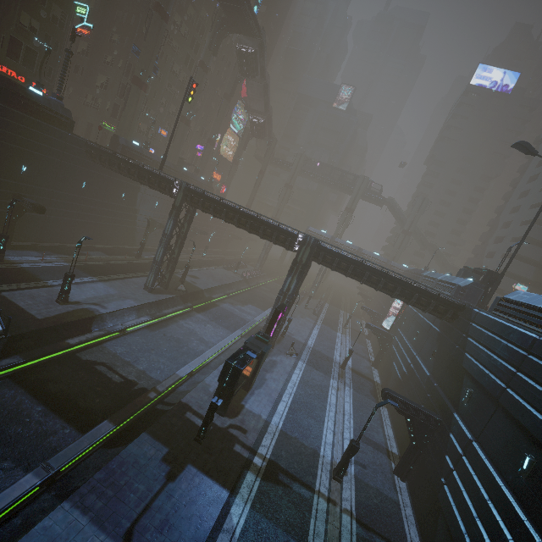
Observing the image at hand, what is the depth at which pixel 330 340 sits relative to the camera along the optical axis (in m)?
37.9

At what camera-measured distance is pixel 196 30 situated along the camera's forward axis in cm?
4909

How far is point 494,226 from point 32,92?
7472 centimetres

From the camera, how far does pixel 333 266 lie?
2292cm

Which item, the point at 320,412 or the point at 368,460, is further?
the point at 320,412

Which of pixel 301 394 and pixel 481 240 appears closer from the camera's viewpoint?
pixel 301 394

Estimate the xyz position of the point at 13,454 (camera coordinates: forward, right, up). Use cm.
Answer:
(1133, -1074, -766)

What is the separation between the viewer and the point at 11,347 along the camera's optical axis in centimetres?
1568

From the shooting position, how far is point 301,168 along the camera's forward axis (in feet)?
224

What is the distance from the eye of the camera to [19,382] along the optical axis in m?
14.4

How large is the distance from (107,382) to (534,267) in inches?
2309

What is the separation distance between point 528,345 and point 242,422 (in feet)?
51.4

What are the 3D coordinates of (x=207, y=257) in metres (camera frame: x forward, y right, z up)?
(55.41, -12.90, 2.68)

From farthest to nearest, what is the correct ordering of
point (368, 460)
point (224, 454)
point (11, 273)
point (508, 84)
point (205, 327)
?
point (508, 84), point (205, 327), point (11, 273), point (368, 460), point (224, 454)

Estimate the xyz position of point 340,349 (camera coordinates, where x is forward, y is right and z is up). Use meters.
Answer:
(36.31, 9.25, -10.50)

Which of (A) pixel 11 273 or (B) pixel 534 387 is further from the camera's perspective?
(A) pixel 11 273

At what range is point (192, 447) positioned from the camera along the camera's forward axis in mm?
13719

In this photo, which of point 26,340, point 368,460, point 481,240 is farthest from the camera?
point 481,240

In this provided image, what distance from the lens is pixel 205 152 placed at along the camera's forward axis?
55.2m

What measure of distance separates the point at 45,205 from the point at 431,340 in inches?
1574

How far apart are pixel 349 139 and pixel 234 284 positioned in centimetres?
5990

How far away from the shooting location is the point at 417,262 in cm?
7425

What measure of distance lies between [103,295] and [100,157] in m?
15.3
